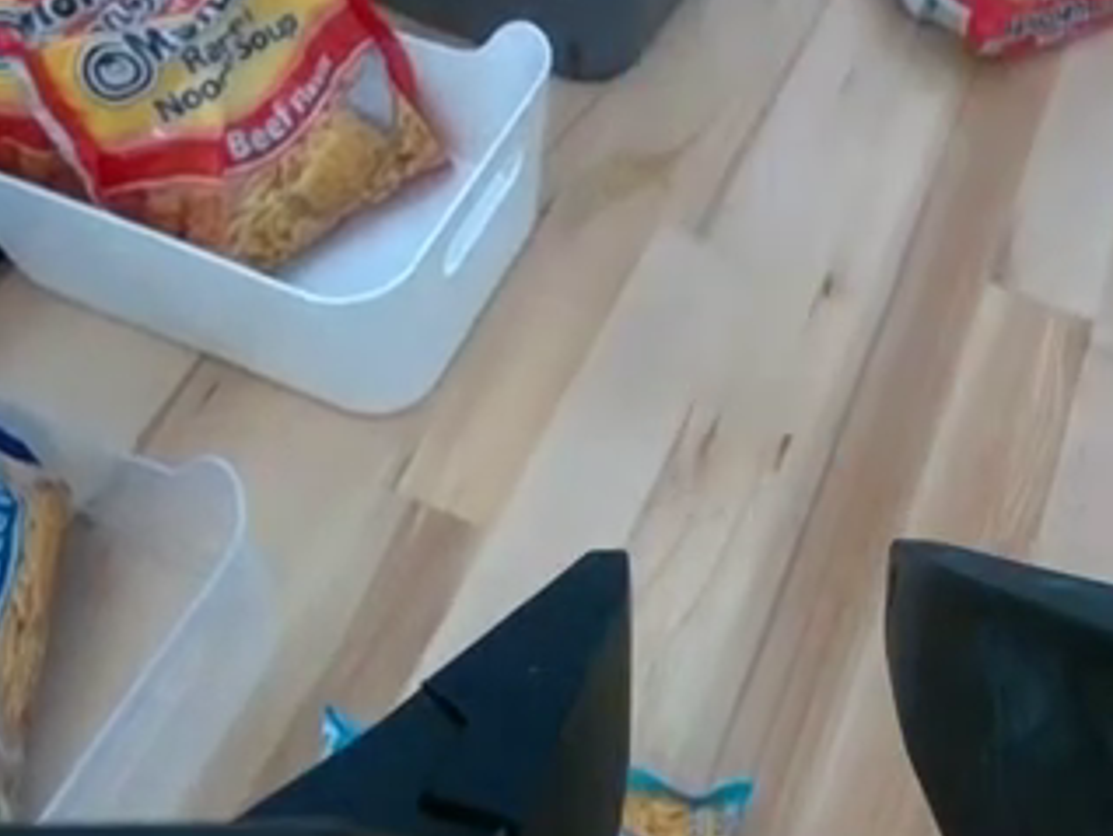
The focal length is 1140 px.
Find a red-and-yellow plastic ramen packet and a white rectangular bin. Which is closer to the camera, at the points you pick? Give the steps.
Red-and-yellow plastic ramen packet: at (232, 110), depth: about 39.4 cm
White rectangular bin: at (348, 323), depth: about 35.2 cm
Compare the depths: 35.2 < 39.4
Closer: white rectangular bin
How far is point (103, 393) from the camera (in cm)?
41.3
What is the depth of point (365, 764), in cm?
6.4
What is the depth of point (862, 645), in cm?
37.5
